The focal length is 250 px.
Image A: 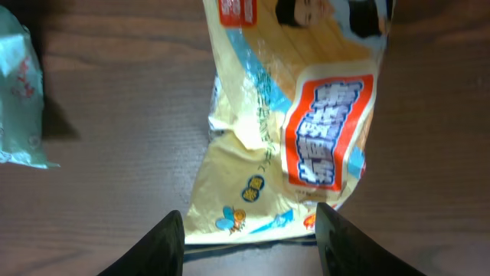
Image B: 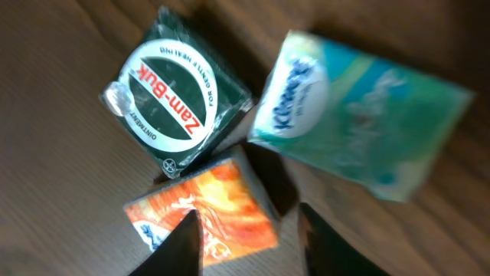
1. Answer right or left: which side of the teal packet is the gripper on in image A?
Right.
